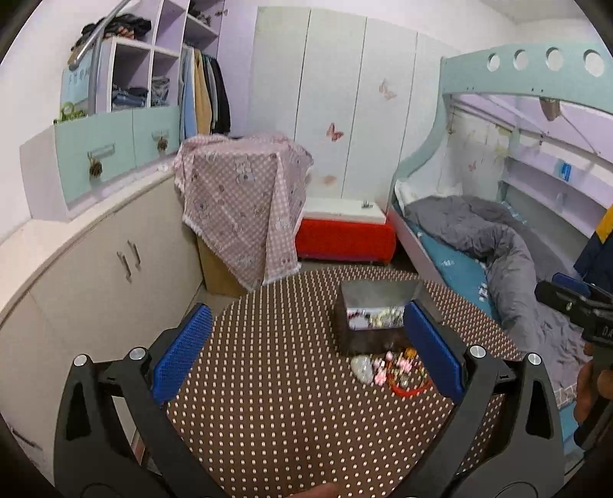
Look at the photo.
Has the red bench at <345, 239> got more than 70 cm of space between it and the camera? Yes
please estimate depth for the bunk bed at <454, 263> Around 103.6 cm
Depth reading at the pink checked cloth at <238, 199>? Around 101.0 cm
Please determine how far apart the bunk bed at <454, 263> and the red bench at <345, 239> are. Around 73.4 cm
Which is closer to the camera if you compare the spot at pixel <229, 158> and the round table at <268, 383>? The round table at <268, 383>
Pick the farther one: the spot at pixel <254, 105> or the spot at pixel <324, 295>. The spot at pixel <254, 105>
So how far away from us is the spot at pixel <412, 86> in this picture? Around 135.7 cm
